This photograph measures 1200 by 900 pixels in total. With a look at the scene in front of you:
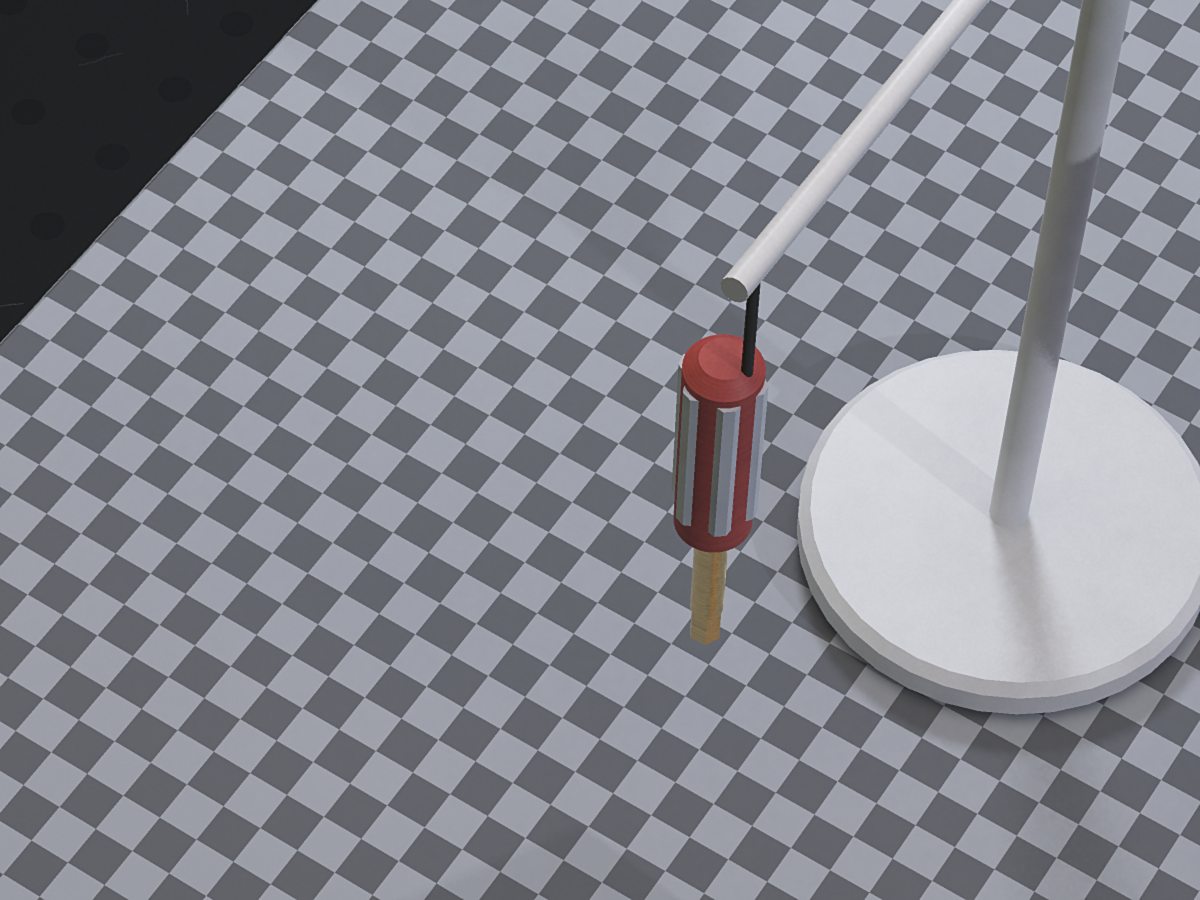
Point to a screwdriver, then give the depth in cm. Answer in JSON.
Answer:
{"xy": [716, 465], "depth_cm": 70.2}

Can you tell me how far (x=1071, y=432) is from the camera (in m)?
1.00

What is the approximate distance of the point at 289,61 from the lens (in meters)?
1.09

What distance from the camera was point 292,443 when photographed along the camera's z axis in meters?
1.01

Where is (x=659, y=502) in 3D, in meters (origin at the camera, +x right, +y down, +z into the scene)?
(0.016, 0.014, 1.005)

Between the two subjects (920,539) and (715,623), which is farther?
(920,539)

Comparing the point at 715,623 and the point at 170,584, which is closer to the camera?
the point at 715,623

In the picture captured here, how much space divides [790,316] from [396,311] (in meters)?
0.11

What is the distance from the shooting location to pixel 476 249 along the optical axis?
105.4 centimetres

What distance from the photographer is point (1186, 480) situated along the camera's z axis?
995 millimetres

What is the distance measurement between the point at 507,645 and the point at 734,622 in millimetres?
61

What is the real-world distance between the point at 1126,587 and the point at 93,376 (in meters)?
0.29

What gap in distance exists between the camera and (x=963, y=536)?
3.228 ft

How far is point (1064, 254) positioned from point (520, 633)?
0.19 metres

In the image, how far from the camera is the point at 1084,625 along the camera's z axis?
96.9cm

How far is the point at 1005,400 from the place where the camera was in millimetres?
1009

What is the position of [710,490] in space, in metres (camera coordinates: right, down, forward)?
(0.021, 0.008, 0.710)
